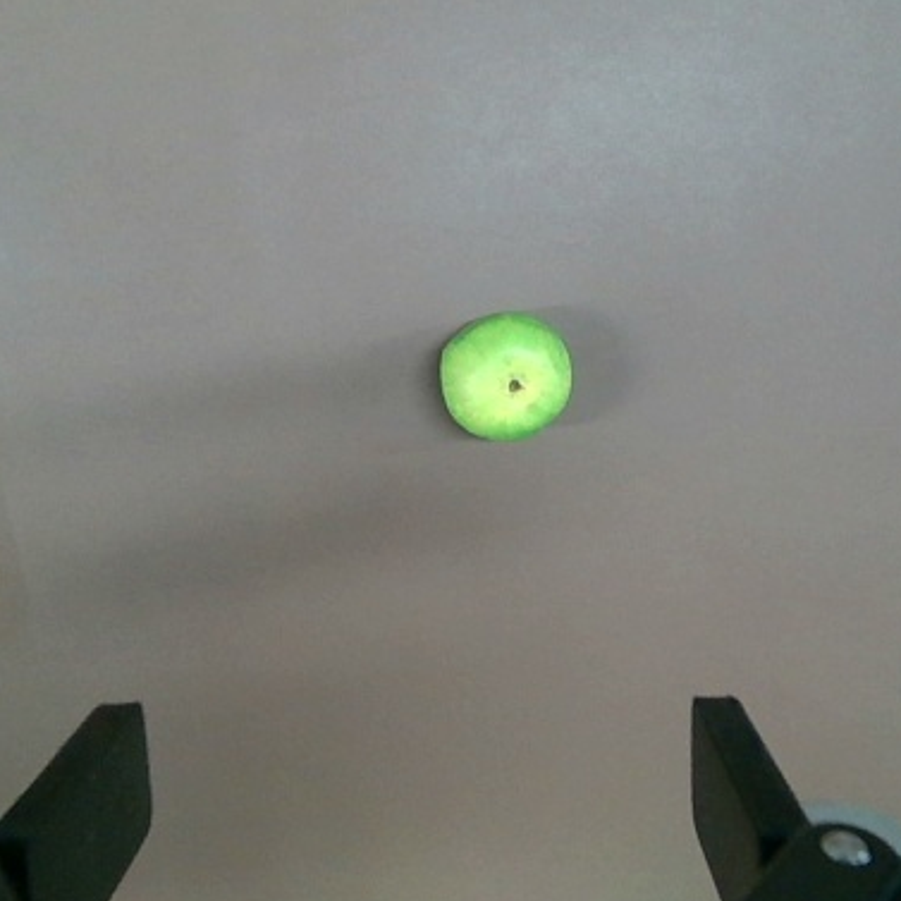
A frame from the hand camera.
Measured left/right from the fingertips, the green apple sits 28 millimeters right.
The approach depth from the fingertips to the green apple is about 370 millimeters.
